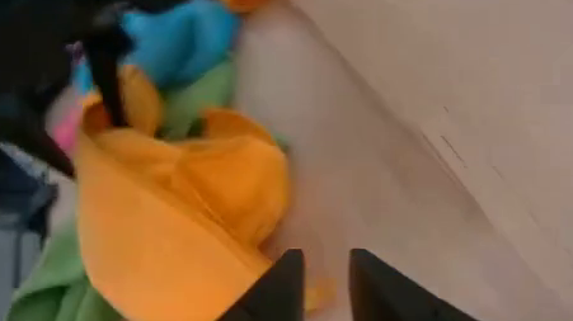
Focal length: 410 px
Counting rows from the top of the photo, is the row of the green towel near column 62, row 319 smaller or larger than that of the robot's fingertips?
larger
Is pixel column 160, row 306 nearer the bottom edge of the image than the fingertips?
yes
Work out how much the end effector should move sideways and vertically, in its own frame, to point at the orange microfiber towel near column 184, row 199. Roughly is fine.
70 mm left, 26 mm down
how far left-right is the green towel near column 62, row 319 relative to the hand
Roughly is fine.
174 mm left
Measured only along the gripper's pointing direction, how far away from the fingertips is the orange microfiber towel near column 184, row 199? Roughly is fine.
113 mm
